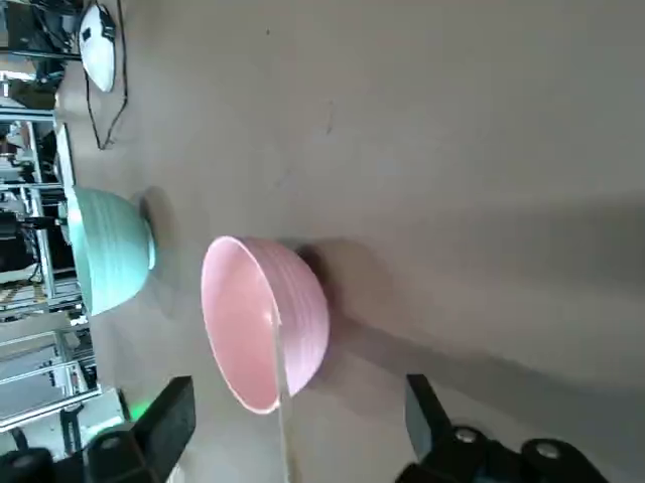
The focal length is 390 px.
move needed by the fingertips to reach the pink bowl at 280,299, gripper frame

1.6 cm left, 1.6 cm up, 6.3 cm forward

